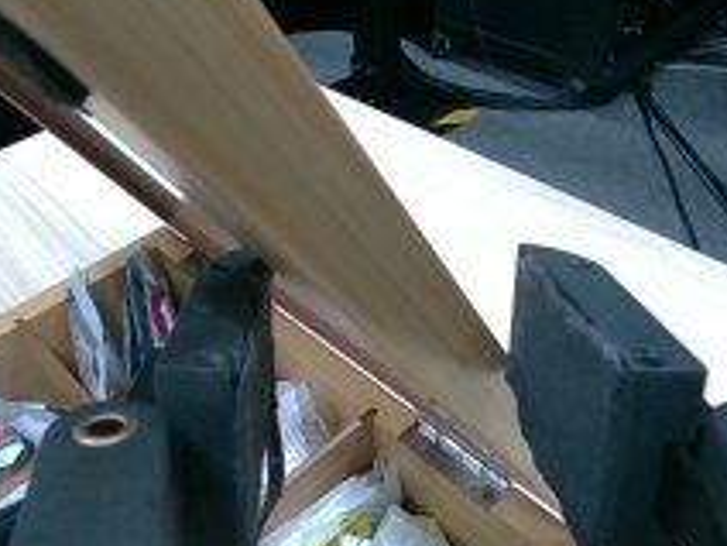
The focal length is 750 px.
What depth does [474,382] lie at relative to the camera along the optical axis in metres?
0.113

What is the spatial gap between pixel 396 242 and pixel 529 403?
1.18 inches

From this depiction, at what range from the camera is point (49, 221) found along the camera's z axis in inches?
18.98

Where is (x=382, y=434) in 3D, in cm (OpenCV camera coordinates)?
(0.6, 5.6, 26.4)

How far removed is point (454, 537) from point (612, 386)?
7.96 inches

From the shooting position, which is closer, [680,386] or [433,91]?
[680,386]

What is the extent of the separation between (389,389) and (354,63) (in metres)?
1.548

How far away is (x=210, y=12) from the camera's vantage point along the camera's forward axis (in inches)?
2.17

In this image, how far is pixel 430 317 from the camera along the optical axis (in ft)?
0.304

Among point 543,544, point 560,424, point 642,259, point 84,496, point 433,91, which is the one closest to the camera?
point 84,496

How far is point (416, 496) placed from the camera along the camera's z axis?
26.5cm

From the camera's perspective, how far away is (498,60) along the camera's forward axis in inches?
69.82

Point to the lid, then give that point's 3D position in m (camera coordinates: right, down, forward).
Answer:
[169,101], at (-0.015, -0.013, 0.056)

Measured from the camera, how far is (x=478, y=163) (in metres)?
0.512

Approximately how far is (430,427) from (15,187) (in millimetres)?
388

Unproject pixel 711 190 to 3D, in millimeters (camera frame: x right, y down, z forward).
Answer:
(692, -165, 1510)

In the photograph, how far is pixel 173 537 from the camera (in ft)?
0.189

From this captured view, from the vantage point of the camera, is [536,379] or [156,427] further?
[536,379]
